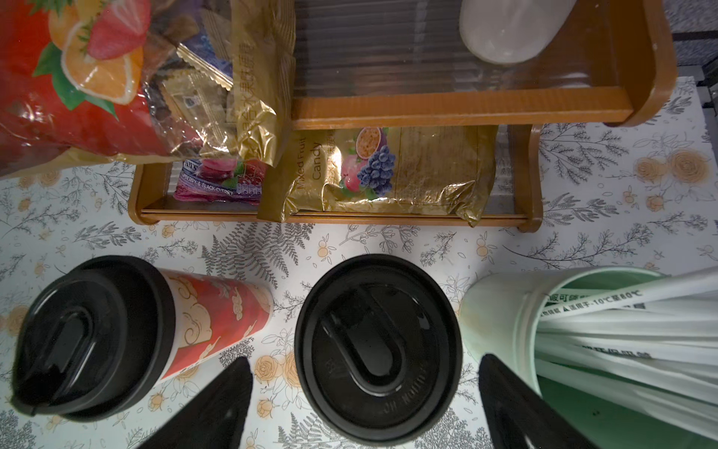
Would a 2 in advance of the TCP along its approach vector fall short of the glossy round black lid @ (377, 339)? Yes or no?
no
